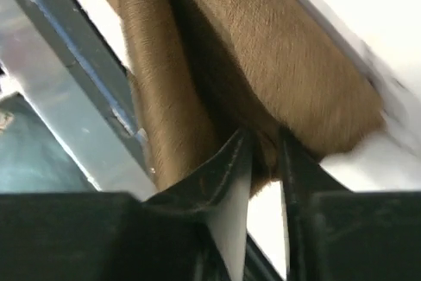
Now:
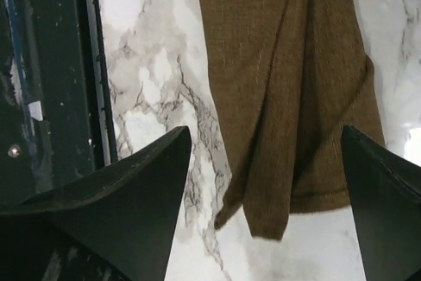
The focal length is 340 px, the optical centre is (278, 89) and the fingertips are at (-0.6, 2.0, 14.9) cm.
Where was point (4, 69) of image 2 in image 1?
[109, 113]
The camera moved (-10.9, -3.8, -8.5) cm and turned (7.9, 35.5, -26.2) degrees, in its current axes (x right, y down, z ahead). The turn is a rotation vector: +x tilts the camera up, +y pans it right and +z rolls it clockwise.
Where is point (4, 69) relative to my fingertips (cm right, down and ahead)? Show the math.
Same point in image 1: (109, 113)
Lens distortion: small
With the camera's turn undone = (109, 113) rotated by (-7.9, -35.5, 26.2) degrees = (-348, -22)
Disparity in x = -348 - 4 = -352 px
Pixels from centre = -348 - 278 = -626 px
Depth = (focal length · move right - pixels from centre · move ahead) / disparity = (340 · (-10.9) - (-626) · (-8.5)) / (-352) = (-3706 - 5321) / (-352) = -9027 / (-352) = 25.6 cm
Right of the camera ≈ -20.9 cm
Down from the camera ≈ -1.6 cm
From the fingertips = (right, down, depth) - fingertips = (-20.9, -1.6, 25.6) - (-0.6, 2.0, 14.9) = (-20.3, -3.6, 10.7) cm
Between the fingers? no
